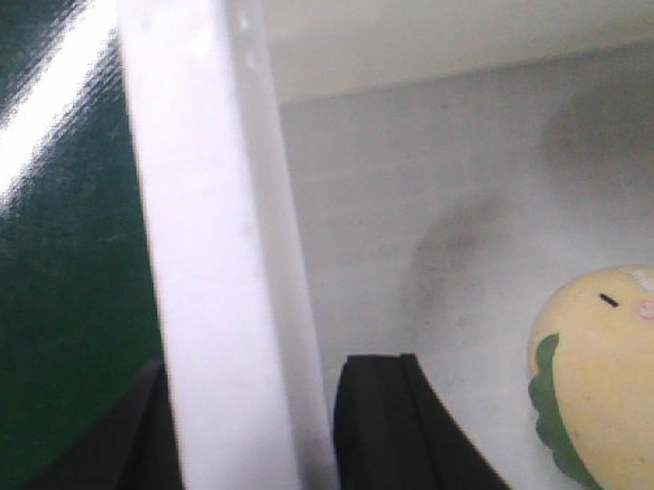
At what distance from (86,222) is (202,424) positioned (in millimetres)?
265

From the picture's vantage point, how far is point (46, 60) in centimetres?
32.4

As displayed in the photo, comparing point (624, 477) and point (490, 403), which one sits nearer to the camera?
point (624, 477)

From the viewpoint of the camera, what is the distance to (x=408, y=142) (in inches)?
12.01

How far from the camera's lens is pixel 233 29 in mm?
87

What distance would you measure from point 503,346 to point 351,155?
109 millimetres

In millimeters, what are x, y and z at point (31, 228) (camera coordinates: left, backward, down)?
(150, -318, -9)

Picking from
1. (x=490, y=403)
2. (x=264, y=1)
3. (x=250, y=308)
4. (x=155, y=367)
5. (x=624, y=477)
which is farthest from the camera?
(x=490, y=403)

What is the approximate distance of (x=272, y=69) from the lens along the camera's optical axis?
0.719 ft

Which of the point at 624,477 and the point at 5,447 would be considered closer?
the point at 624,477

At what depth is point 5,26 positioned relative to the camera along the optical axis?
32.9 cm

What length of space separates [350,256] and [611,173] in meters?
0.126

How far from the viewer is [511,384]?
0.285 meters

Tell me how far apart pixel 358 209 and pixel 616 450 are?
0.457ft

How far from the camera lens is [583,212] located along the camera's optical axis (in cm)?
30.3

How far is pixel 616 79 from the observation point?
315 millimetres

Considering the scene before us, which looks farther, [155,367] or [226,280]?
[155,367]

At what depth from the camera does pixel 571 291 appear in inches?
9.98

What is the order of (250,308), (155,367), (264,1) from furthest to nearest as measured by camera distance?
(264,1) > (155,367) > (250,308)

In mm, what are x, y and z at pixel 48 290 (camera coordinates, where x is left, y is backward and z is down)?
(139, -315, 23)

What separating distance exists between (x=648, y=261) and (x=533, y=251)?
0.049 metres

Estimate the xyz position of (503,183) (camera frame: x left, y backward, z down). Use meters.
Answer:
(-0.081, -0.306, -0.028)

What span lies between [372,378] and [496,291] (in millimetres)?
209
